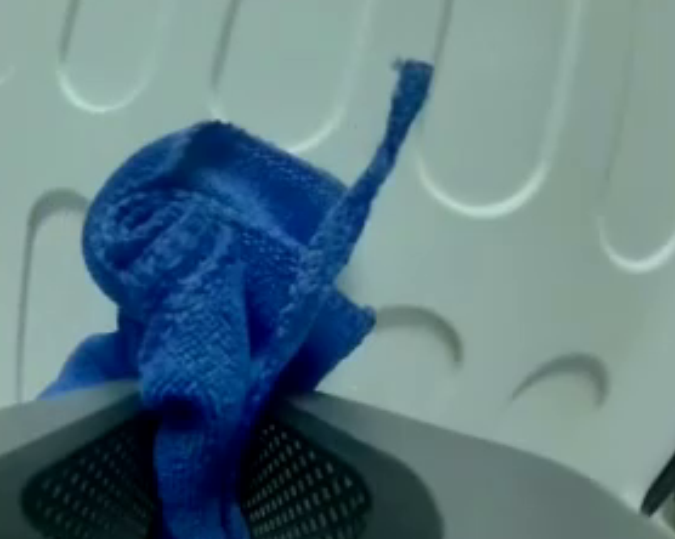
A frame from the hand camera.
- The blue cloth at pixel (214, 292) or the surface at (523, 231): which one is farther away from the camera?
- the surface at (523, 231)
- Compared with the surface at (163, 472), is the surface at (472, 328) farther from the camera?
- yes
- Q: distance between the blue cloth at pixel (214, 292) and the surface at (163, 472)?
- roughly 5.1 centimetres
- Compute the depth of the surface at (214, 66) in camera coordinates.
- roughly 9.1 centimetres
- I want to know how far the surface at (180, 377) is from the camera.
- roughly 7.7 centimetres
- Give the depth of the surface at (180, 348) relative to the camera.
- roughly 7.9 centimetres
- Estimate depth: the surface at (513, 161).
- roughly 10.1 centimetres
